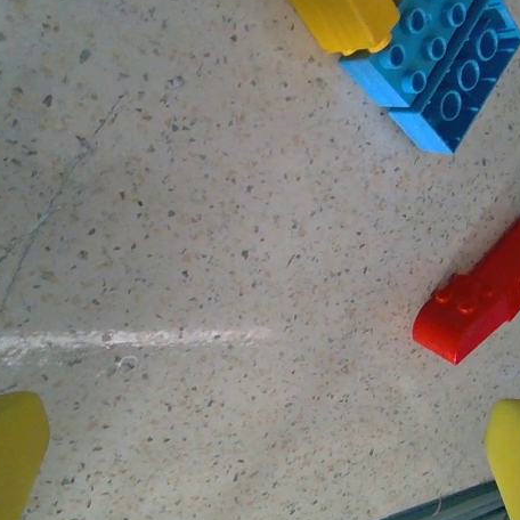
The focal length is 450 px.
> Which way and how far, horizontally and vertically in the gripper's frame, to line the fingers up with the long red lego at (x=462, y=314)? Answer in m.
Move the gripper 0.110 m right and 0.068 m down.
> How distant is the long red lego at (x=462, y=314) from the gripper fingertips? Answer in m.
The gap is 0.192 m.
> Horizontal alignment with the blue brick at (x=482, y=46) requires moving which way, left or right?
My answer: right.
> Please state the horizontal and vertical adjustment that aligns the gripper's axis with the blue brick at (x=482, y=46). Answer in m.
To center the blue brick at (x=482, y=46) on the tool axis, the gripper moves 0.098 m right and 0.067 m up.
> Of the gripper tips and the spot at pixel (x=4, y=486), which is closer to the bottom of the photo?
The spot at pixel (x=4, y=486) is closer to the bottom edge than the gripper tips.
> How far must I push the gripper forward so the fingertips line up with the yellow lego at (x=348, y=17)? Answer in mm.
Close to 110 mm.
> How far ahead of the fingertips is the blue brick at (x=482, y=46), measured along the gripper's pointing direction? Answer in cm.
15.7 cm or so.
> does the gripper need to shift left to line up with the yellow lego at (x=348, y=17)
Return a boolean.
False
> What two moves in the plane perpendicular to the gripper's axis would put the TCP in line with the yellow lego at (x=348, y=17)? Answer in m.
To line the gripper up with the yellow lego at (x=348, y=17) in its own frame, it should move 0.028 m right and 0.077 m up.
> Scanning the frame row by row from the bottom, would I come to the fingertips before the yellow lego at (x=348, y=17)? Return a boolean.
True.
